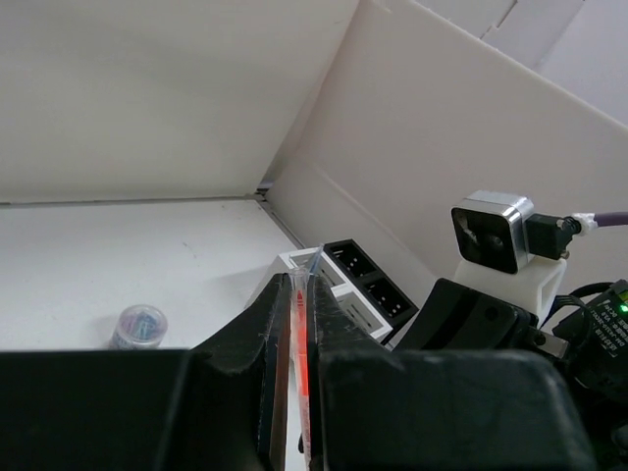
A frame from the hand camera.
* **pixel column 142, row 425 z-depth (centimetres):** 3.1
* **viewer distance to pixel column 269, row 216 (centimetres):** 92.7
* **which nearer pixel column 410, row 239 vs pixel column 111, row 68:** pixel column 111, row 68
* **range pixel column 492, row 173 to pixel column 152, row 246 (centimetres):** 61.0
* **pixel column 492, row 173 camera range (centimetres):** 68.8
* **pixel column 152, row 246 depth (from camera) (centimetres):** 65.0
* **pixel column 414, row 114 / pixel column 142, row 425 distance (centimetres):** 80.0
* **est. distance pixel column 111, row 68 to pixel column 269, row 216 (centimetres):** 46.5
